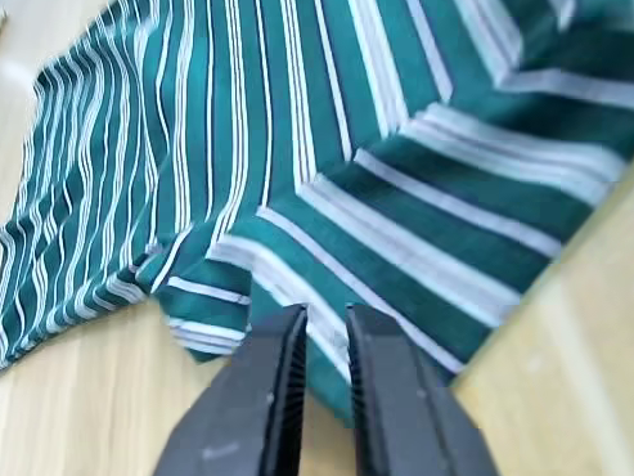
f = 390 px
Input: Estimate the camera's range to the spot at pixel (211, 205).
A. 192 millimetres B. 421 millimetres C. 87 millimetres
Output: A
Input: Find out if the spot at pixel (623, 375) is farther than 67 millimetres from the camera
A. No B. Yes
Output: B
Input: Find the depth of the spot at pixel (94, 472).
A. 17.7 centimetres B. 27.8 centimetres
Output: A
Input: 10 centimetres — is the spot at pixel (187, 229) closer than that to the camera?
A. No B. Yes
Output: A
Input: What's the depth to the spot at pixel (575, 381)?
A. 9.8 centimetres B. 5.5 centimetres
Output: A
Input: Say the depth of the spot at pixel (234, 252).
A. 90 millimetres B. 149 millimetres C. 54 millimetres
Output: B
